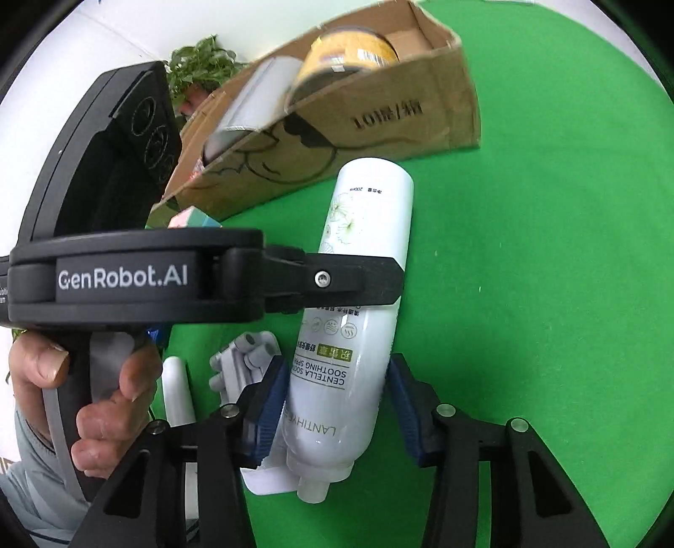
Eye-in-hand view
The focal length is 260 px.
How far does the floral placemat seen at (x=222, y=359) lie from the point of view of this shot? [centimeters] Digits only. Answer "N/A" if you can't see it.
N/A
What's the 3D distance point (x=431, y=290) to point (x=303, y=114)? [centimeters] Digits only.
13.2
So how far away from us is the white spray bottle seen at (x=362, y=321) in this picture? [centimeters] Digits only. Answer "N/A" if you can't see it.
10.5
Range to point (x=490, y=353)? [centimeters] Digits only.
10.9
